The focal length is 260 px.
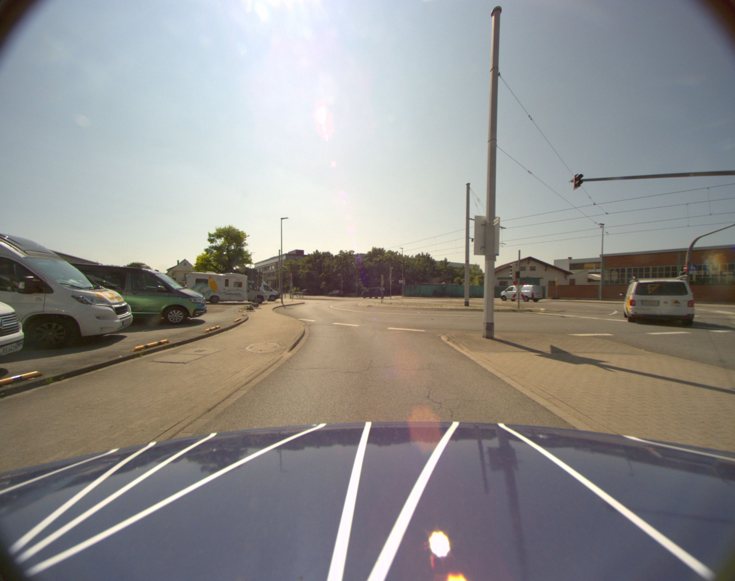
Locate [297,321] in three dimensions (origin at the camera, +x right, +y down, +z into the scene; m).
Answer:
(-3.88, 1.51, 13.94)

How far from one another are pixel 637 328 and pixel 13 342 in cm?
1974

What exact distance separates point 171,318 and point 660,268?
1743 inches

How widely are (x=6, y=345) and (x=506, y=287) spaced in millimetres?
55040

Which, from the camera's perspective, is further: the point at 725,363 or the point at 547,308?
the point at 547,308

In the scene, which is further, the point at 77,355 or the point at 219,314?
the point at 219,314

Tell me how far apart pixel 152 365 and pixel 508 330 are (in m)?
12.0

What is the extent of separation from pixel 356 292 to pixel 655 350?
185 ft

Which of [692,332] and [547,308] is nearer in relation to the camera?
[692,332]

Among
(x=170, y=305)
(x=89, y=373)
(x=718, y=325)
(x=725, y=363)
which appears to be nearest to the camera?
(x=89, y=373)

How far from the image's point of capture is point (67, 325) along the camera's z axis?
5.93 m

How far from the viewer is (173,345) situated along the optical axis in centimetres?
702

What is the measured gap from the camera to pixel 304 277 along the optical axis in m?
74.5

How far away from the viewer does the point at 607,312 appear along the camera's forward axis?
20101mm

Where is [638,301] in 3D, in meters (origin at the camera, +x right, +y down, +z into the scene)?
(11.50, 0.33, 11.01)

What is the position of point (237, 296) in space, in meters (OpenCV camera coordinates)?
(-12.19, 0.32, 23.96)

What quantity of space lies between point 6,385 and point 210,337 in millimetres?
4201

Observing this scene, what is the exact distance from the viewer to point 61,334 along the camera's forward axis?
5622 millimetres

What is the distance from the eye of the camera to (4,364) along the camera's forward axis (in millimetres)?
4006

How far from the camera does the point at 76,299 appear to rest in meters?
5.85

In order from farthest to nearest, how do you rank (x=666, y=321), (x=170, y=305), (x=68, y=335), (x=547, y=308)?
(x=547, y=308) > (x=666, y=321) > (x=170, y=305) > (x=68, y=335)

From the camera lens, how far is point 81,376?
460 cm

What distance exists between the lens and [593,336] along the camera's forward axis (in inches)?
385
